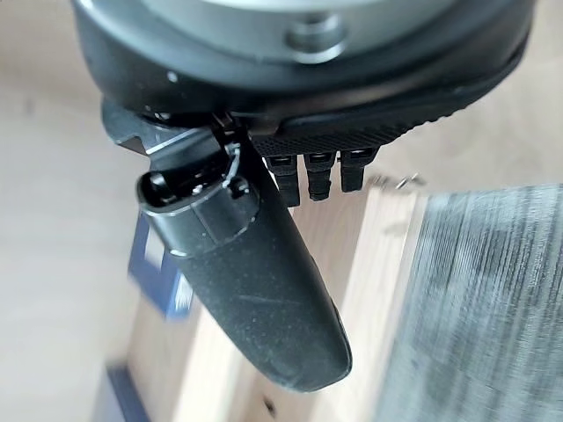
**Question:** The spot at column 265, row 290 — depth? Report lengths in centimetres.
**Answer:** 6.0 cm

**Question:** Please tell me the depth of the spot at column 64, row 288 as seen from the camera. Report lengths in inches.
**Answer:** 17.6 in

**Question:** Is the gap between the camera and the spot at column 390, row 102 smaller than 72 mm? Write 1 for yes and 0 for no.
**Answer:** 1

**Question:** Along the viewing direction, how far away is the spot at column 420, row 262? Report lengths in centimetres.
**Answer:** 56.3 cm

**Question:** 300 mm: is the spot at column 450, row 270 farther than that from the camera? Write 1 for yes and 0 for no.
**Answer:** 1

